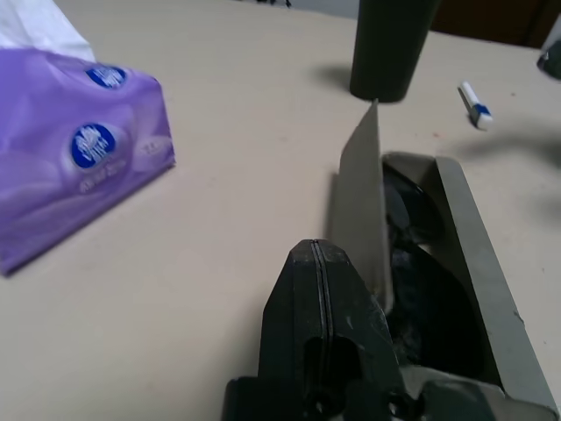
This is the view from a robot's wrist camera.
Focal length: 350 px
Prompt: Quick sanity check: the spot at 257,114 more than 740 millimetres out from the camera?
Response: Nope

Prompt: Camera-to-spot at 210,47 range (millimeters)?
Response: I'd say 465 millimetres.

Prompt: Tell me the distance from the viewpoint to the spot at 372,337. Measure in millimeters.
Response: It's 76 millimetres away.

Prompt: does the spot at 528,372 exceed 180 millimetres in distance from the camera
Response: Nope

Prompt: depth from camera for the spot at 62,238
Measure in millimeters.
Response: Looks like 179 millimetres.

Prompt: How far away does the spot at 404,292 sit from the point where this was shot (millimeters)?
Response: It's about 128 millimetres away.

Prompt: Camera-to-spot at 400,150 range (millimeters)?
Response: 277 millimetres.

